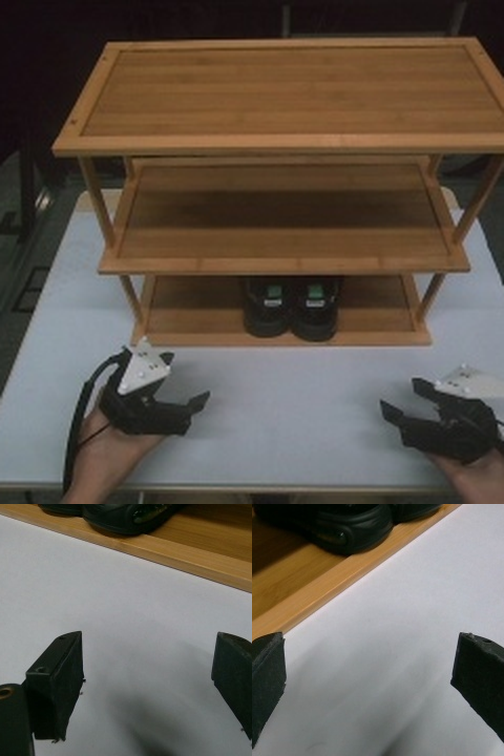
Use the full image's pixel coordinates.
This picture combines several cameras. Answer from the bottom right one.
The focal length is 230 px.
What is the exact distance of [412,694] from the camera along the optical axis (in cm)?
14.3

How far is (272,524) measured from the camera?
0.757ft

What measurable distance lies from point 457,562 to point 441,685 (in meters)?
0.12

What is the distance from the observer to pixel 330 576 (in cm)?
18.6

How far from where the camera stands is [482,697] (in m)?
0.08

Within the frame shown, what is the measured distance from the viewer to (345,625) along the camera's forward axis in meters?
0.17

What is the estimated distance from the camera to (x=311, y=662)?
150mm

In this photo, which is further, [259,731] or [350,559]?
[350,559]

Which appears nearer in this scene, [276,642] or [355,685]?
[276,642]

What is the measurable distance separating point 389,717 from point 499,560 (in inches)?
7.00

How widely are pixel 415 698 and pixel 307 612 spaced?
9.8cm

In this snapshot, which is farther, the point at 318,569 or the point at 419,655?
the point at 318,569

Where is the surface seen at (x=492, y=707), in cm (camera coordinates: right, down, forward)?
(3.8, 2.6, 8.0)

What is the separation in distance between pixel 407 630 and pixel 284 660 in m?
0.10

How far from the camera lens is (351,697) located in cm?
13.8

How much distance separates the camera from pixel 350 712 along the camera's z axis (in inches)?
5.26

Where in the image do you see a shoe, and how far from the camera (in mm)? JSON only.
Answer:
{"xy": [337, 524], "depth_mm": 185}

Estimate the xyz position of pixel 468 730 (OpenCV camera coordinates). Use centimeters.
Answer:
(5.0, 5.6, 13.4)
